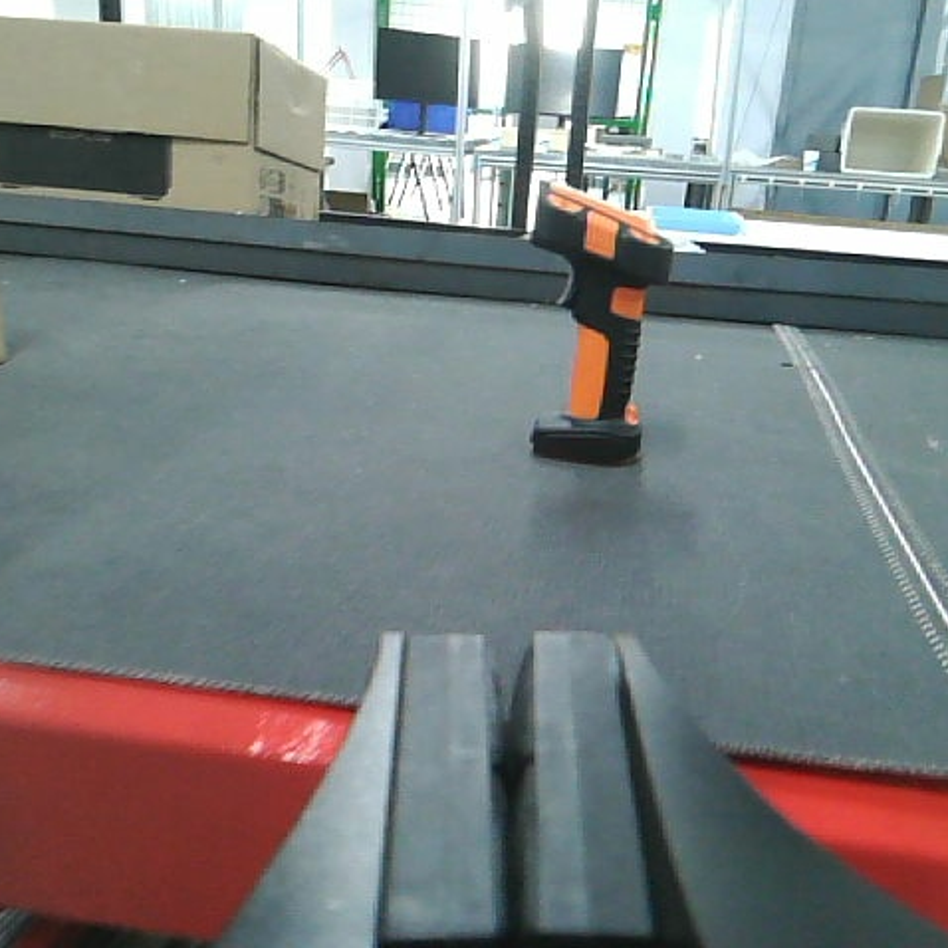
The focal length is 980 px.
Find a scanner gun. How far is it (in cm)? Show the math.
Pixel: (599, 320)
Edges: (575, 460), (607, 202)
Apparent size = sqrt((607 - 575)^2 + (460 - 202)^2) = 260 px
Actual size ≈ 17.5 cm
Distance = focal length * actual size / apparent size = 980 * 17.5 / 260 = 66.0 cm
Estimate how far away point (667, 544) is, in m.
0.523
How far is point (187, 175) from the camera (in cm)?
126.7
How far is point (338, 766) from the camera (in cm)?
12.4
